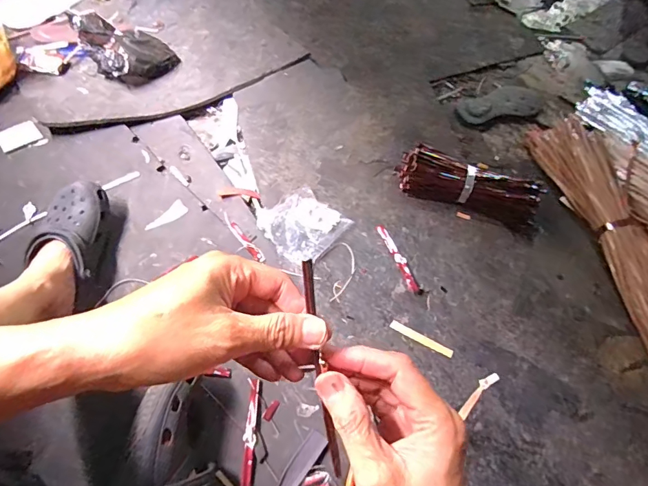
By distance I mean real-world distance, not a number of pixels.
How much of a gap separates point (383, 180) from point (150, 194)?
43.6 cm

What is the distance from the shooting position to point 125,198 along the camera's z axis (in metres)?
0.746

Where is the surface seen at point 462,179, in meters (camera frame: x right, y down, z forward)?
(0.250, -0.114, 0.808)

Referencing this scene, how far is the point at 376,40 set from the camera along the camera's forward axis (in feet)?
3.374

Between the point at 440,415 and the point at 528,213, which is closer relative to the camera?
the point at 440,415

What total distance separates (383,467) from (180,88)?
2.942 feet

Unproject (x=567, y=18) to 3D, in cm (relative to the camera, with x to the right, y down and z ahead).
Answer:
(67.6, -62.7, 126.8)

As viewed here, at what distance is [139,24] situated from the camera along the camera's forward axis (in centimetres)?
104.3

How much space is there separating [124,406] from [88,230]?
0.273m

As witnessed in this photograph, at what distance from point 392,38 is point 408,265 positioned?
0.600m

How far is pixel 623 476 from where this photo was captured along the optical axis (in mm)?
605

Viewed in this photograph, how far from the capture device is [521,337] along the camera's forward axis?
68.9cm

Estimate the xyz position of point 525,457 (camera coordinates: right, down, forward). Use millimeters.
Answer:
(275, 294, 609)

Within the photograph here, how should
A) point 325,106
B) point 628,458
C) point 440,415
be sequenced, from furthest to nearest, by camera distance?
1. point 325,106
2. point 628,458
3. point 440,415

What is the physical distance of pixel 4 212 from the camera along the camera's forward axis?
0.687 meters

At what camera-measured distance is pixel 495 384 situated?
657 mm

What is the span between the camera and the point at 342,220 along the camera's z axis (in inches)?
30.41

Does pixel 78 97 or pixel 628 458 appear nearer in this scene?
pixel 628 458

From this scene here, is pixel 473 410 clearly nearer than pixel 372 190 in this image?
Yes

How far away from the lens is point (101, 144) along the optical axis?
804mm

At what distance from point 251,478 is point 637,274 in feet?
2.377

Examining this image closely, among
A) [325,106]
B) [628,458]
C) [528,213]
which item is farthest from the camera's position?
[325,106]

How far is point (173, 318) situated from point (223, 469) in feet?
1.432
